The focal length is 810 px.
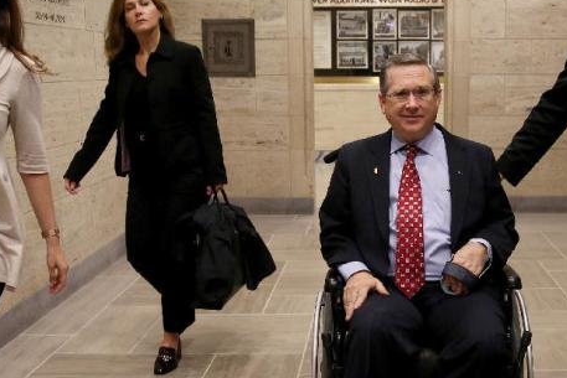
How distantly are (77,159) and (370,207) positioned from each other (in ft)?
5.15

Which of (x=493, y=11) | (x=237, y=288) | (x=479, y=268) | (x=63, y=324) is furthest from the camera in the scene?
(x=493, y=11)

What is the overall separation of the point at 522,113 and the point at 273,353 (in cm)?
424

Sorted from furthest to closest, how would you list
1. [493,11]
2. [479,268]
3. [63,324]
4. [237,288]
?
[493,11] → [63,324] → [237,288] → [479,268]

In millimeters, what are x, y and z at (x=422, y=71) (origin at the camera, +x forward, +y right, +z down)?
(2388, 413, -350)

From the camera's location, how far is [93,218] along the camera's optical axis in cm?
546

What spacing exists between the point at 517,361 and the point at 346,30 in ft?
33.3

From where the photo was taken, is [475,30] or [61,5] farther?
[475,30]

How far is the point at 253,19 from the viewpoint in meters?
7.23

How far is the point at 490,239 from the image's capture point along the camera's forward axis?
2337mm

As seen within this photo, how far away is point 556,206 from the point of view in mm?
7195

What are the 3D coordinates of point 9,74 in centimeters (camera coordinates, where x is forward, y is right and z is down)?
(234, -73, -31)

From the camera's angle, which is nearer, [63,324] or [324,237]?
[324,237]

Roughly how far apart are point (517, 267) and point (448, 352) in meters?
3.35

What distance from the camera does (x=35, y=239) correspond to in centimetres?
450

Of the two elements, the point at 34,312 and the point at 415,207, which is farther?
the point at 34,312

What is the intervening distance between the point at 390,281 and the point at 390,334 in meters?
0.29

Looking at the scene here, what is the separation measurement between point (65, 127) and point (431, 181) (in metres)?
3.07

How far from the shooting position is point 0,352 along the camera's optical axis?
398 cm

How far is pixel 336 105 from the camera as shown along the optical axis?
12.1 metres

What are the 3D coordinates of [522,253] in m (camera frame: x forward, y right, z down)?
(5.66, 1.72, 0.46)

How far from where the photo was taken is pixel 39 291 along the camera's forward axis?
14.7 feet

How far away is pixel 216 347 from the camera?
12.9 feet
